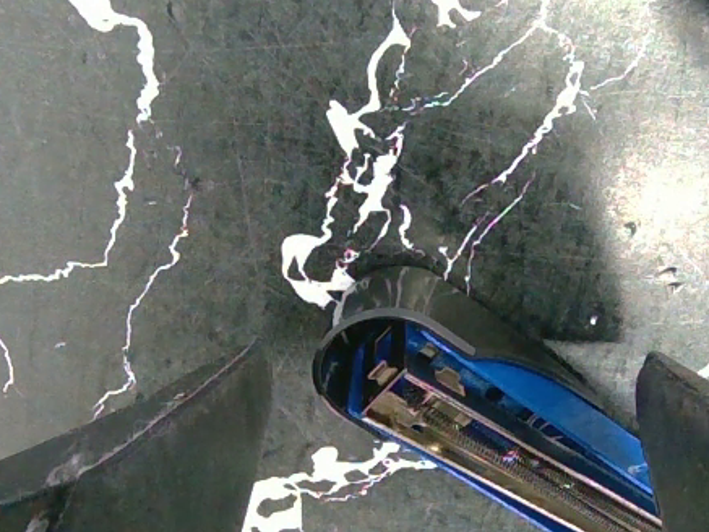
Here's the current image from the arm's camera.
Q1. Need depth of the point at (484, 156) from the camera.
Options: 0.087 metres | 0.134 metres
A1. 0.134 metres

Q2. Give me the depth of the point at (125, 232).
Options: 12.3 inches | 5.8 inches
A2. 5.8 inches

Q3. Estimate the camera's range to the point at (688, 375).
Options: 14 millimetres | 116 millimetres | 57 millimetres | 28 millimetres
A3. 116 millimetres

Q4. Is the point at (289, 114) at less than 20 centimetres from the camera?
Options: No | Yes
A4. Yes

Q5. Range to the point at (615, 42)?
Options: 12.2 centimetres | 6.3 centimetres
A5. 12.2 centimetres

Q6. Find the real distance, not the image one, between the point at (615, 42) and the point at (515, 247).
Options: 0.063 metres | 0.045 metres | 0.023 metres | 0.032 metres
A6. 0.045 metres

